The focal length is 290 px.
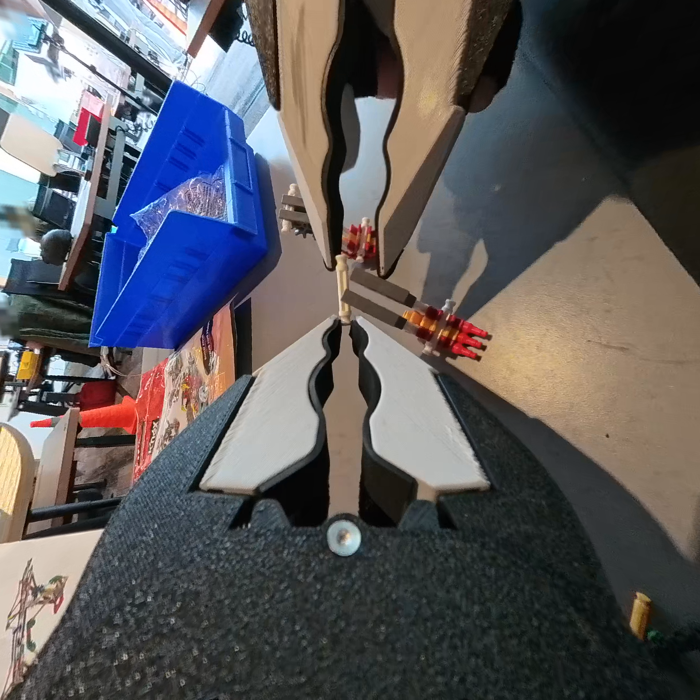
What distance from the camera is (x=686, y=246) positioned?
0.11 meters

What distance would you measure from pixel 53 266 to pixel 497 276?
3525 mm

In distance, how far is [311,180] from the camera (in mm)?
122

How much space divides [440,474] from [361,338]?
0.07m

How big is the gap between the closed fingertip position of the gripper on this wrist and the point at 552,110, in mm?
162

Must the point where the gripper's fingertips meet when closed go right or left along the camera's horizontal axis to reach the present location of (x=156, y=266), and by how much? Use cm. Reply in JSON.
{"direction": "left", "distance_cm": 20.0}

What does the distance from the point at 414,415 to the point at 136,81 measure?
357.2cm

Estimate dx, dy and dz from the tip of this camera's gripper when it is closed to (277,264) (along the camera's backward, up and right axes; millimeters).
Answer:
(-167, 77, -79)

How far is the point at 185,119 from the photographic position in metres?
0.36

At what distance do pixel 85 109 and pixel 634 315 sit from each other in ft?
10.07

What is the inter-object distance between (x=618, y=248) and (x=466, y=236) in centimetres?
7.4

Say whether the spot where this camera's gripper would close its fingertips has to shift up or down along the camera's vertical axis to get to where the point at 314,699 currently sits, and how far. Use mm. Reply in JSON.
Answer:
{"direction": "down", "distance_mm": 59}

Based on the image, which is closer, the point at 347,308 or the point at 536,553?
the point at 536,553

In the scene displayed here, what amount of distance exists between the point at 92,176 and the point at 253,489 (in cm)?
250.5

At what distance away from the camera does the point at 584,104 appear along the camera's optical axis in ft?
0.46

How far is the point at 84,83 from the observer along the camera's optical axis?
6.940 feet

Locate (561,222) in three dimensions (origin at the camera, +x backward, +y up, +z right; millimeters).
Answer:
(-150, 65, 108)

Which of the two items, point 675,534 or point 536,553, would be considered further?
point 675,534

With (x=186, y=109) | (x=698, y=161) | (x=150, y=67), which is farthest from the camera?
(x=150, y=67)

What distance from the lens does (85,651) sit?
40 mm

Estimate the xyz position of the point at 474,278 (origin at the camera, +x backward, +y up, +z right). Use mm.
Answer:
(-174, 42, 74)

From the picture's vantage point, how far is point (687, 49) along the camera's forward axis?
114mm

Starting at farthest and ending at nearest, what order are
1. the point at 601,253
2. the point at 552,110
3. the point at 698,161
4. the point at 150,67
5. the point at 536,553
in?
1. the point at 150,67
2. the point at 552,110
3. the point at 601,253
4. the point at 698,161
5. the point at 536,553

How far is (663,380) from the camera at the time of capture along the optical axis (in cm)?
11.7

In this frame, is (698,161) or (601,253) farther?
(601,253)

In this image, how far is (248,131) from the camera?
224.2 cm

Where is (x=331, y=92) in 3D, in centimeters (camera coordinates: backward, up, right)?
(-11.2, 9.8, -0.7)
